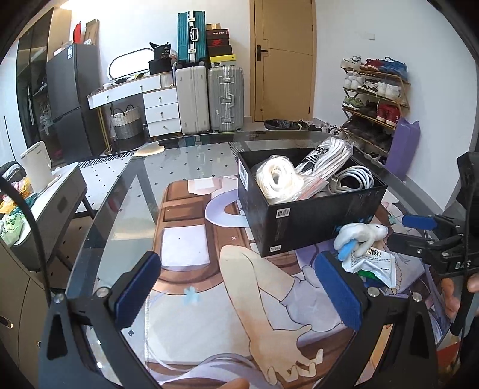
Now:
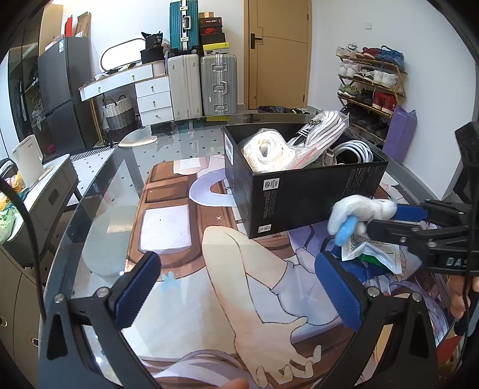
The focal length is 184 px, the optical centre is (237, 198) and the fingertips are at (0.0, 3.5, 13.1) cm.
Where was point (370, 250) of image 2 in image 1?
[367, 266]
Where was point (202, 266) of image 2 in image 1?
[220, 281]
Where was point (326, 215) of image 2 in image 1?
[329, 236]
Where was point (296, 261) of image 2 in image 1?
[302, 277]
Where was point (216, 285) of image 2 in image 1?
[233, 298]
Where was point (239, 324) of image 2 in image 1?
[253, 331]
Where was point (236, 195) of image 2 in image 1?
[249, 217]
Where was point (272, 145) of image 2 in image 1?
[282, 172]
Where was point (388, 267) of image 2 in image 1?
[384, 282]
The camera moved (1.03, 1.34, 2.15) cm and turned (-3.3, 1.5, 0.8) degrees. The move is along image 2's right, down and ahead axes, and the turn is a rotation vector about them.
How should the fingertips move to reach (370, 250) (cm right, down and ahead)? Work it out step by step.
In image 1: (367, 266)
Lens distortion: too large to triangulate
Depth by eye ≈ 13.9 cm
Right of the camera ≈ 12.8 cm
Down from the camera ≈ 5.0 cm
From the fingertips = (right, down, depth) - fingertips = (12.8, 5.0, 13.9) - (0.0, 3.5, 13.1) = (12.8, 1.5, 0.8) cm
Between the fingers? no
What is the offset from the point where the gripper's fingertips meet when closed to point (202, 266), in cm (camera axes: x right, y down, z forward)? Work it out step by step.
In image 1: (220, 281)
Lens distortion: small
Corrected for the turn = (220, 281) rotated by (3.3, -1.5, -0.8) degrees = (217, 269)
Disparity in x = 217 - 202 = 15 px
Pixels from centre = 217 - 237 = -20 px
Depth = (focal length · move right - pixels from centre · move ahead) / disparity = (184 · 1.03 - (-20) · 2.15) / 15 = (189.52 - (-43)) / 15 = 232.52 / 15 = 15.5 cm
Right of the camera ≈ -3.2 cm
Down from the camera ≈ 6.0 cm
From the fingertips = (right, down, depth) - fingertips = (-3.2, 6.0, 15.5) - (0.0, 3.5, 13.1) = (-3.2, 2.5, 2.4) cm
Between the fingers? no
